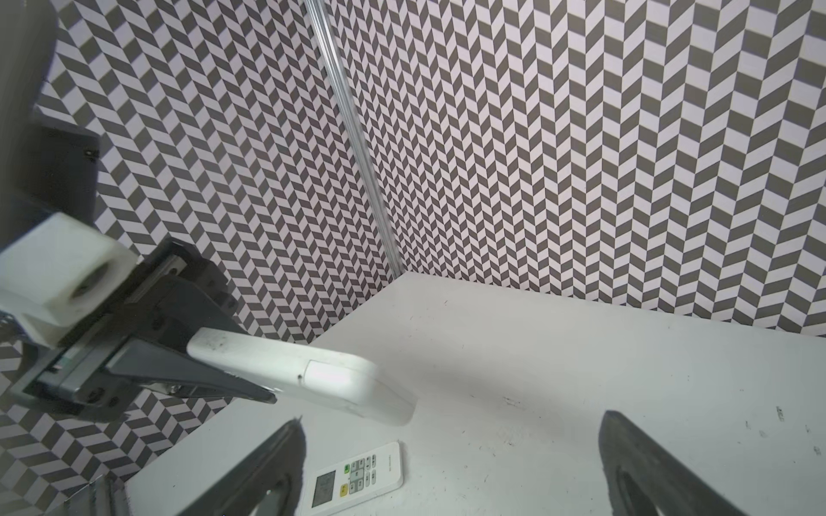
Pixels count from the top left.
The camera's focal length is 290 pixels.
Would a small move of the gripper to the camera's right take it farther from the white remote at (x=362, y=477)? yes
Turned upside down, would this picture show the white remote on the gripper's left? no
